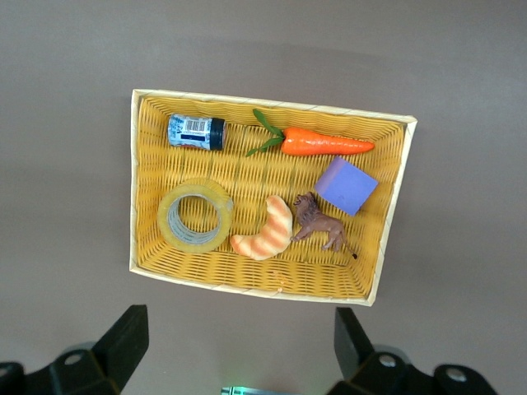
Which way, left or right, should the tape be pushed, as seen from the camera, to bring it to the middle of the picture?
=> right
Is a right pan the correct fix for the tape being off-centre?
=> no
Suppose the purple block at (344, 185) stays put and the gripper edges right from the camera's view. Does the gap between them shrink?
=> yes
